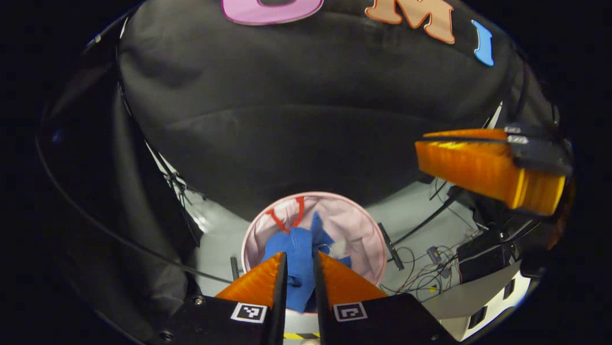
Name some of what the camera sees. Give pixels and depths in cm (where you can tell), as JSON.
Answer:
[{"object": "black cloth wall", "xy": [300, 120], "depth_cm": 50.8}, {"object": "blue garment", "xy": [296, 258]}, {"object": "laundry hamper", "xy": [360, 223]}, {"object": "light floor", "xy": [220, 241], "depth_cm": 76.9}]

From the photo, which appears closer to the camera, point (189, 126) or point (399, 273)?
point (189, 126)

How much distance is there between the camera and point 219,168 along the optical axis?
0.594 metres

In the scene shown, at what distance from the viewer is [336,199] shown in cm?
63.8

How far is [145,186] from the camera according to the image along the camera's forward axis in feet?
1.547

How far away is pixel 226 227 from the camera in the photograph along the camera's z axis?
31.97 inches

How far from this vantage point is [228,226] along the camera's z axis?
32.11 inches

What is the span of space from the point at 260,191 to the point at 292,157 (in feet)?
0.726

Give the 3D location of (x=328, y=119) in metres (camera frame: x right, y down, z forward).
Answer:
(0.065, -0.177, 0.514)

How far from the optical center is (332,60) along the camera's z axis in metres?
0.377

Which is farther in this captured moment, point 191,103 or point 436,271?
point 436,271

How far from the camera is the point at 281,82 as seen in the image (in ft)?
1.356

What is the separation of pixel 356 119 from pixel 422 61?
0.332 metres

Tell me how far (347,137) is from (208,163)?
47.8 centimetres

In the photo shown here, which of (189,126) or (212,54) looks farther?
(189,126)

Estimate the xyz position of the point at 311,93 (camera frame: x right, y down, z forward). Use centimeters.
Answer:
(1.6, -24.0, 44.9)

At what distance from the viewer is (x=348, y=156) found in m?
0.626

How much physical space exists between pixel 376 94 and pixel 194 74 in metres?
0.502
